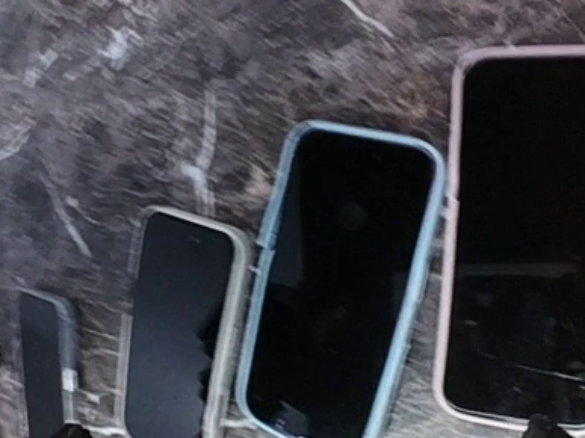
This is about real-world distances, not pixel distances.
Q: Work out how far point (18, 367) is from point (433, 55). Reply in plain English.
A: Around 39.4cm, point to point.
Q: Say which is more distant from the camera: point (387, 308) or point (18, 367). Reply in plain English.
A: Farther: point (18, 367)
Q: farther from camera: point (383, 354) than point (136, 248)? True or false?
A: False.
Q: What's farther from the viewpoint: point (70, 5) or point (433, 55)? Reply in plain English.
A: I'd go with point (70, 5).
Q: what is distance between point (387, 308) and point (383, 354)
Reply in plain English.
A: Somewhere around 2.0cm.
Q: How far back from the lens is point (67, 268)? Reply in plain English.
A: Depth: 34.5cm.
